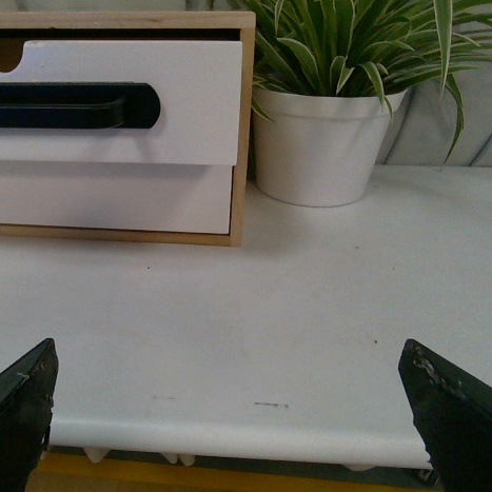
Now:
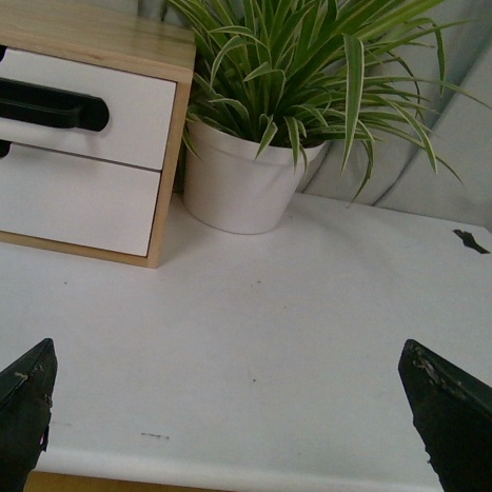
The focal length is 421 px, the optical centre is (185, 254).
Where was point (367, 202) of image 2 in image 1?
[461, 163]
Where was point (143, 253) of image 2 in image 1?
[225, 230]
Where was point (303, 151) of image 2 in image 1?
[386, 97]
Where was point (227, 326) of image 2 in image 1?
[330, 291]
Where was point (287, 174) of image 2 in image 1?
[369, 129]
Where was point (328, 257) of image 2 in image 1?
[430, 218]
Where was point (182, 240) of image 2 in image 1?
[263, 219]
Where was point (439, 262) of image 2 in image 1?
out of view
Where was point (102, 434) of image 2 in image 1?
[210, 406]
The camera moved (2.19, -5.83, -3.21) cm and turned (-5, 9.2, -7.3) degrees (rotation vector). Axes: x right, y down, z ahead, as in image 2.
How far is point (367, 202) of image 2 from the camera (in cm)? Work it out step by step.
In image 1: (461, 163)
Lens distortion: small
With the camera's turn undone = (461, 163) rotated by (5, -9.2, 7.3) degrees = (387, 163)
Shift in y = 163 − 202 = -39 px
Pixels from centre = 163 − 254 = -91 px
Depth = (focal length × move down − pixels from centre × move ahead) ÷ shift = (421 × (-5.83) − (-91) × (-3.21)) ÷ (-39) = (-2454.43 − 292.11) ÷ (-39) = -2746.54 ÷ (-39) = 70.4 cm
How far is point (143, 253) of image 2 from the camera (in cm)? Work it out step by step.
In image 1: (225, 230)
Lens distortion: small
With the camera's turn undone = (225, 230) rotated by (5, -9.2, 7.3) degrees = (163, 194)
Shift in y = 194 − 253 = -59 px
Pixels from centre = 194 − 254 = -60 px
Depth = (focal length × move down − pixels from centre × move ahead) ÷ shift = (421 × (-5.83) − (-60) × (-3.21)) ÷ (-59) = (-2454.43 − 192.6) ÷ (-59) = -2647.03 ÷ (-59) = 44.9 cm
